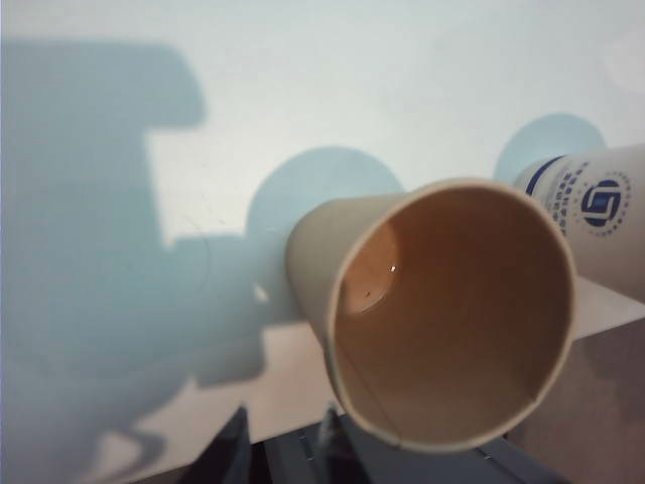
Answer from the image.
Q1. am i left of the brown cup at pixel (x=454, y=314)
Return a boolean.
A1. true

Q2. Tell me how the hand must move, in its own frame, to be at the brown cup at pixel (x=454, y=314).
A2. 5.7 cm right, then 3.2 cm down, then 7.9 cm forward

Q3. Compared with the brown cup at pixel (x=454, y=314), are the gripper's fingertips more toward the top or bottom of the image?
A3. bottom

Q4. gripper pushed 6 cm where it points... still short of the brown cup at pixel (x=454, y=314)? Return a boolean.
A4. true

